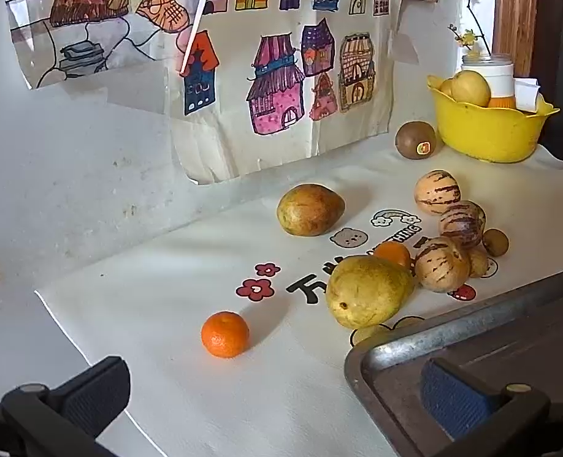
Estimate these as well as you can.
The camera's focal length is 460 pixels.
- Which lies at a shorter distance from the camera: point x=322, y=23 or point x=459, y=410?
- point x=459, y=410
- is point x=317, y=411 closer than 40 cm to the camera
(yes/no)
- yes
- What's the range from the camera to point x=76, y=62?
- 33.4 cm
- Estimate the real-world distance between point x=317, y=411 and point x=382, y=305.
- 9.0 cm
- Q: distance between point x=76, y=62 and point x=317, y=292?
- 28.4 cm
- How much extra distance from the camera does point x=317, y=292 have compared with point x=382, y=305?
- 6.8 cm
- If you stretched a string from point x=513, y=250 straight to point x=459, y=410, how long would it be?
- 39.3 cm
